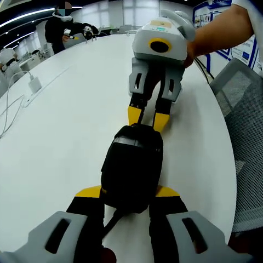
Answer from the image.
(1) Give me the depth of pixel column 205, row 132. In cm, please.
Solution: roughly 19.5 cm
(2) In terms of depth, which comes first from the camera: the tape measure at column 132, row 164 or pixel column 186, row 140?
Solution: the tape measure at column 132, row 164
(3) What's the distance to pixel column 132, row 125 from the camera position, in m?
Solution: roughly 0.098 m
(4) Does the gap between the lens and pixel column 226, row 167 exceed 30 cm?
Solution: no
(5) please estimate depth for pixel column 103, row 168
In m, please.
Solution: roughly 0.074 m
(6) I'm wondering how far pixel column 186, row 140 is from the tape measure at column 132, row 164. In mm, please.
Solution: roughly 146 mm
